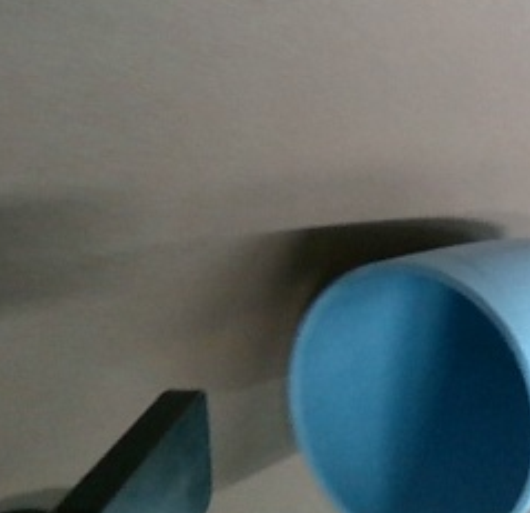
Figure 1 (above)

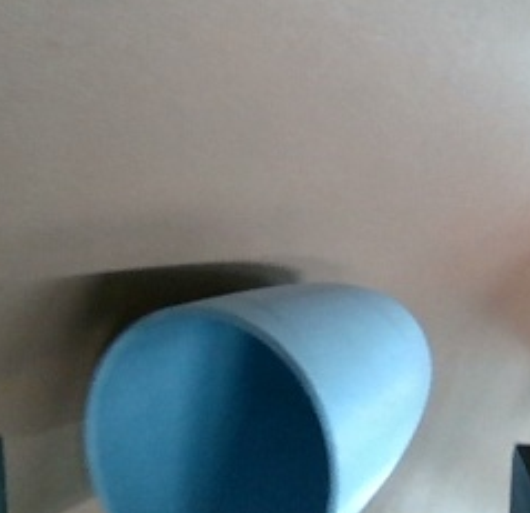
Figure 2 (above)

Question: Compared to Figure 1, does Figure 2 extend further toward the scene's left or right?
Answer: Right.

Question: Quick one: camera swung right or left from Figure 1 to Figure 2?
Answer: Right.

